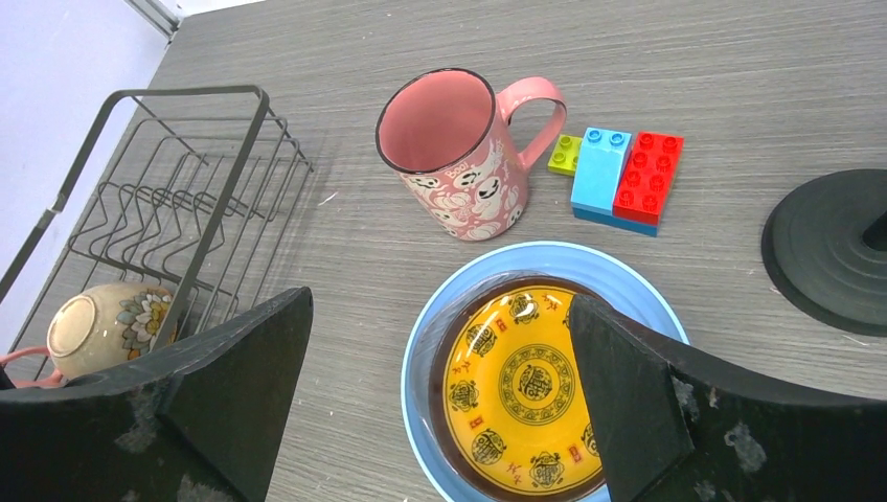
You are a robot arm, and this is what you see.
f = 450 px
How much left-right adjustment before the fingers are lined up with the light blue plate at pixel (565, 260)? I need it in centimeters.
The side offset from the fingertips to the light blue plate at pixel (565, 260) works out to 9.0 cm to the right.
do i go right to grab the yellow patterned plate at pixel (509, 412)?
yes
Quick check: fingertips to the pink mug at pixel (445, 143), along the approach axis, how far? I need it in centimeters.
Depth-wise, along the approach, the pink mug at pixel (445, 143) lies in front of the fingers by 22.0 cm.
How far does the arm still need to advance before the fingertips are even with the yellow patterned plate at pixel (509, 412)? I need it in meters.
Depth-wise, along the approach, the yellow patterned plate at pixel (509, 412) lies in front of the fingers by 0.032 m.
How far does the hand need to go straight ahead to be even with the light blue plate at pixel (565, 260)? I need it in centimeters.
Along the gripper's pointing direction, the light blue plate at pixel (565, 260) lies ahead of the fingertips by 12.4 cm.
